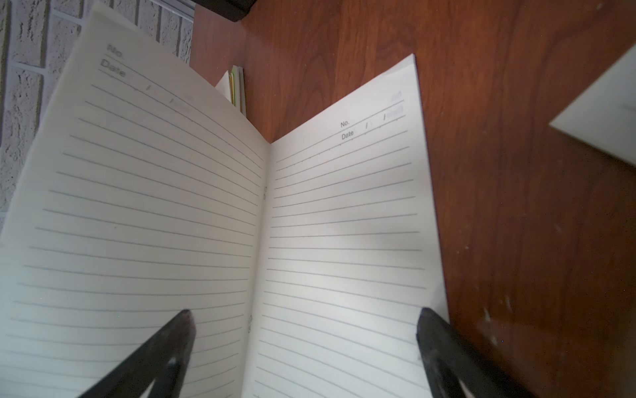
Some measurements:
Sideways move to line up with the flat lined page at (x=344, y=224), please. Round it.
It comes to 2 cm to the right.

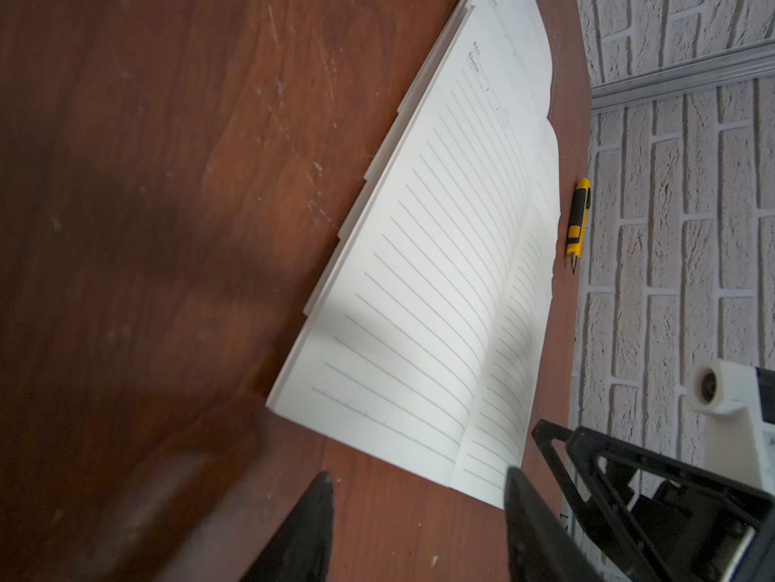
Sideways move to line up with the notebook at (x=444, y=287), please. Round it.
It comes to 1 cm to the right.

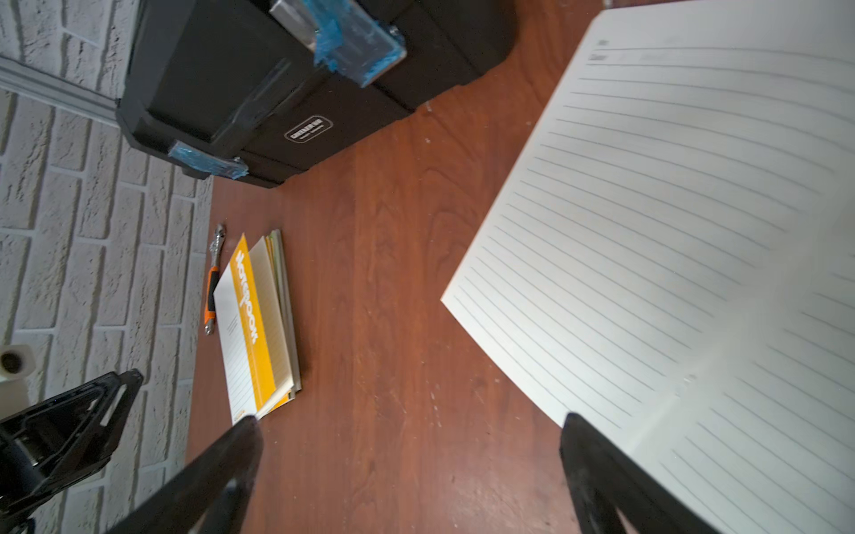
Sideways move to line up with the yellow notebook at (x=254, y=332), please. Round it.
It comes to 20 cm to the left.

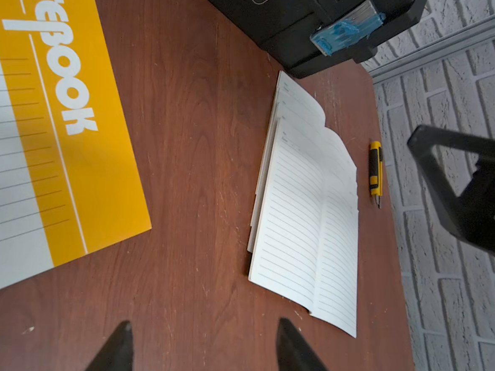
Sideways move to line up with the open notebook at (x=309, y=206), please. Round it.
It comes to 14 cm to the right.

